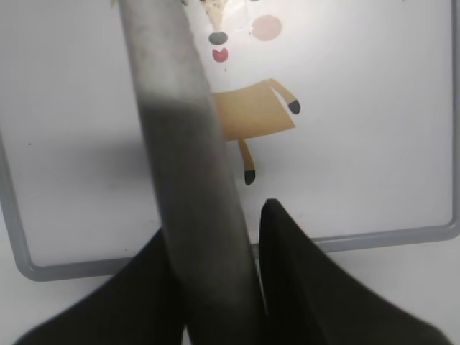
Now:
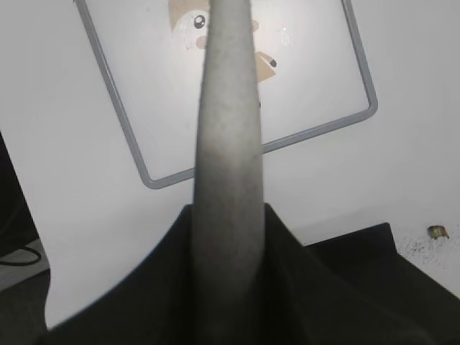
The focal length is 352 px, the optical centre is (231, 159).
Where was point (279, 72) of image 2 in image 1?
[302, 126]
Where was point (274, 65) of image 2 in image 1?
[295, 111]
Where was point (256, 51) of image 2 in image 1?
[267, 77]
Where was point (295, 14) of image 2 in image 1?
[360, 20]
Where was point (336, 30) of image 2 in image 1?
[433, 68]
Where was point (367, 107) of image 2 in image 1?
[447, 222]
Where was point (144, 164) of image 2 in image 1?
[22, 239]
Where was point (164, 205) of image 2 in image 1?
[54, 307]
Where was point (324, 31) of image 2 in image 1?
[408, 66]
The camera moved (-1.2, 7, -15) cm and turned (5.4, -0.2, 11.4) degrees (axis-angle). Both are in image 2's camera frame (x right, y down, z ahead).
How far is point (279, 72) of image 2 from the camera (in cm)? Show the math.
Match in image 1: (302, 126)
Lens distortion: small
Without the rotation = (302, 126) rotated by (-5.4, 0.2, -11.4) degrees = (298, 146)
Disparity in y = 146 - 72 = 74 px
Pixels from centre = 146 - 159 = -13 px
Depth = (focal length × move down - pixels from centre × move ahead) / disparity = (352 × 7 - (-13) × (-15)) / 74 = (2464 - 195) / 74 = 2269 / 74 = 30.7 cm
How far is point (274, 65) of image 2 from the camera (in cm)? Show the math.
Match in image 1: (295, 111)
Lens distortion: small
Without the rotation = (295, 111) rotated by (-5.4, 0.2, -11.4) degrees = (288, 133)
Disparity in y = 133 - 65 = 68 px
Pixels from centre = 133 - 159 = -26 px
Depth = (focal length × move down - pixels from centre × move ahead) / disparity = (352 × 7 - (-26) × (-15)) / 68 = (2464 - 390) / 68 = 2074 / 68 = 30.5 cm
